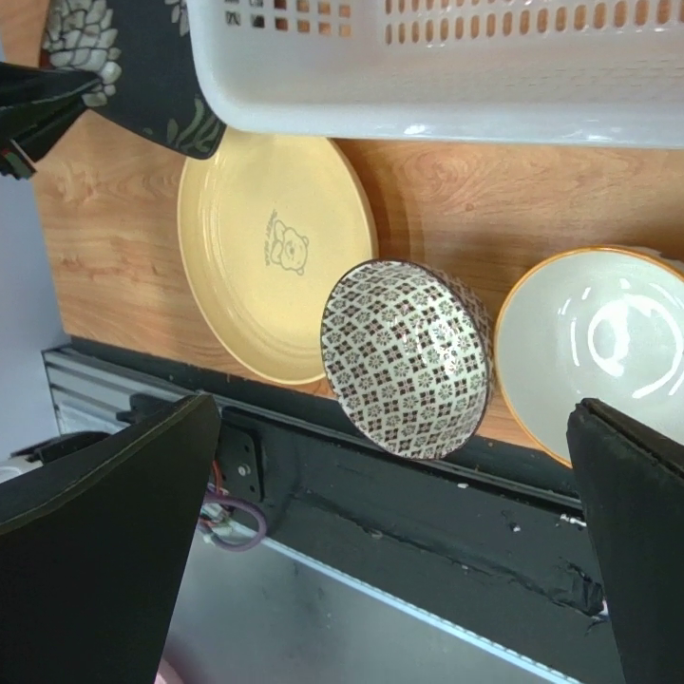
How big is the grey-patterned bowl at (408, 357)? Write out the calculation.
Real span ≈ 11.2 cm
Edges: (406, 260), (406, 458)
Apparent span = 458 − 260 = 198 px
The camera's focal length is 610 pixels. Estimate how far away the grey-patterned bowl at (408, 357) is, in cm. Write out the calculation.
Depth = focal length × real span / apparent span = 610 × 11.2 / 198 = 34.5 cm
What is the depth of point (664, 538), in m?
0.097
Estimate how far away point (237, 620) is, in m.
0.658
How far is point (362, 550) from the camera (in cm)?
49.3
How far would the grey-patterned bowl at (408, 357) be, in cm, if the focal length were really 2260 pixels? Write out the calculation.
Depth = focal length × real span / apparent span = 2260 × 11.2 / 198 = 127.8 cm
